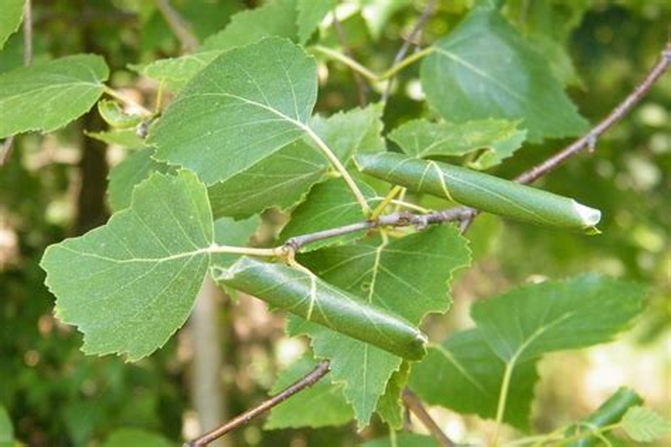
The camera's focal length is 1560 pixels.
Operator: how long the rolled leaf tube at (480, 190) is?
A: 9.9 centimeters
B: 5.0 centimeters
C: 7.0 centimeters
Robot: B
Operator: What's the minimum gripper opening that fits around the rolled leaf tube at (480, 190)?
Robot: 0.7 centimeters.
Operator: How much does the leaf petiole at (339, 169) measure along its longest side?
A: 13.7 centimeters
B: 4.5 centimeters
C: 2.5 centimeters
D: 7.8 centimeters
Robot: C
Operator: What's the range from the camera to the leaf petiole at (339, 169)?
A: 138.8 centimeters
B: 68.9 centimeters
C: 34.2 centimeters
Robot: C
